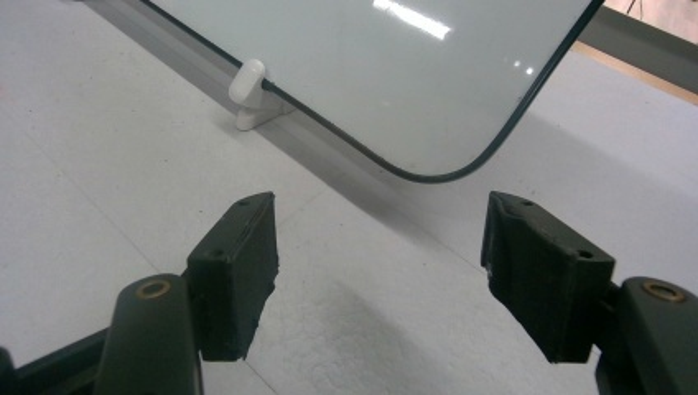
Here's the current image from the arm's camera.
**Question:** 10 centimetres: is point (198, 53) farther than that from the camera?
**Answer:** Yes.

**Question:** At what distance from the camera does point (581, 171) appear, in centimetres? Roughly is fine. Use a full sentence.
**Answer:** Looking through the camera, point (581, 171) is about 22 centimetres away.

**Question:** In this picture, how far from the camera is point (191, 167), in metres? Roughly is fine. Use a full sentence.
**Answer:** Point (191, 167) lies at roughly 0.17 metres from the camera.

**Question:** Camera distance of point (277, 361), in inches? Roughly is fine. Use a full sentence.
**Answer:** Point (277, 361) appears at a camera distance of 5 inches.

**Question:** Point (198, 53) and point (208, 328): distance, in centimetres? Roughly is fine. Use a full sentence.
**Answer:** Going straight from point (198, 53) to point (208, 328) covers 21 centimetres.

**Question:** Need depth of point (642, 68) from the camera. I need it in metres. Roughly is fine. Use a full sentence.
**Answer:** From the lens, point (642, 68) is about 1.36 metres away.

